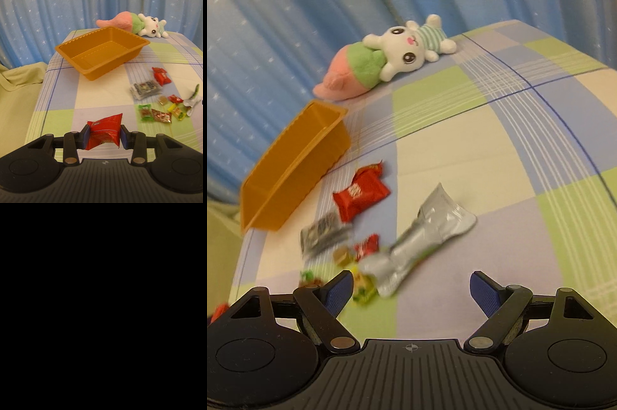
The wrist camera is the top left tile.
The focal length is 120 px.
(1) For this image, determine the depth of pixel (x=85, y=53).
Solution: 42.8 centimetres
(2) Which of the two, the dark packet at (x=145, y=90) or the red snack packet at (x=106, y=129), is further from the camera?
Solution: the dark packet
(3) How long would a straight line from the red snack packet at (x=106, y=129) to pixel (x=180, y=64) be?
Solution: 42.1 centimetres
